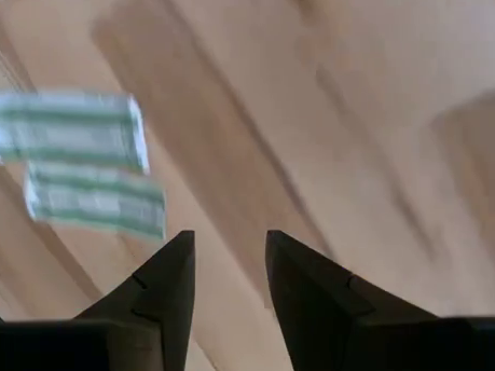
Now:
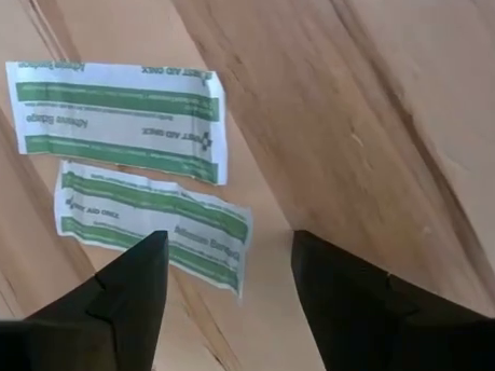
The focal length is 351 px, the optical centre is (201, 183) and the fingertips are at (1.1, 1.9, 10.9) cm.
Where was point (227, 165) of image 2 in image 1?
[148, 162]
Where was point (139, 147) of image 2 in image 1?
[87, 150]
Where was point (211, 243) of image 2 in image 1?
[143, 211]
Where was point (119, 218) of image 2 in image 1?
[77, 202]
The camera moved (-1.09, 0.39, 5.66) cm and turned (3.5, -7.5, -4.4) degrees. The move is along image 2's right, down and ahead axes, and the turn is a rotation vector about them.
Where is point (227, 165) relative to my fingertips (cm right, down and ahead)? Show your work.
Match in image 1: (148, 162)
Lens distortion: small
Corrected for the turn = (148, 162) rotated by (-3.5, 7.5, 4.4) degrees = (195, 181)
Parallax in x = 195 - 227 = -32 px
Pixels from centre = 195 - 201 = -6 px
Depth = (focal length × move right - pixels from centre × move ahead) / parallax = (351 × (-1.09) - (-6) × 5.66) / (-32) = (-382.59 - (-33.96)) / (-32) = -348.63 / (-32) = 10.9 cm
Right of the camera = (x - centre x) × depth / focal length = (227 - 201) × 10.9 / 351 = 0.8 cm
Down from the camera = (y - centre y) × depth / focal length = (165 - 183) × 10.9 / 351 = -0.6 cm
Offset = (right, down, depth) - fingertips = (0.8, -0.6, 10.9) - (1.1, 1.9, 10.9) = (-0.3, -2.5, 0.0) cm
Between the fingers? no
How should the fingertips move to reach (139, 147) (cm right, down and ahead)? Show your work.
Match in image 1: (87, 150)
Lens distortion: small
Corrected for the turn = (87, 150) rotated by (-3.5, 7.5, 4.4) degrees = (138, 166)
Parallax in y = 166 - 147 = 19 px
Pixels from centre = 166 - 183 = -17 px
Depth = (focal length × move down - pixels from centre × move ahead) / parallax = (351 × 0.39 - (-17) × 5.66) / 19 = (136.89 - (-96.22)) / 19 = 233.11 / 19 = 12.3 cm
Right of the camera = (x - centre x) × depth / focal length = (139 - 201) × 12.3 / 351 = -2.2 cm
Down from the camera = (y - centre y) × depth / focal length = (147 - 183) × 12.3 / 351 = -1.3 cm
Offset = (right, down, depth) - fingertips = (-2.2, -1.3, 12.3) - (1.1, 1.9, 10.9) = (-3.3, -3.2, 1.4) cm
Between the fingers? no
